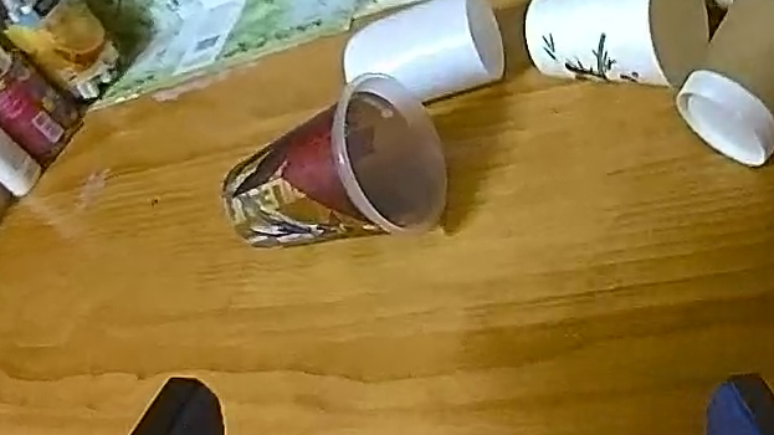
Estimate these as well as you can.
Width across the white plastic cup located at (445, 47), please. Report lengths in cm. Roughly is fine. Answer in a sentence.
In reality, the white plastic cup located at (445, 47) is 6 cm wide.
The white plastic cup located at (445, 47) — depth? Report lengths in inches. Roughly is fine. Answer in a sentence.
Measured from the camera, the white plastic cup located at (445, 47) is 18 in away.
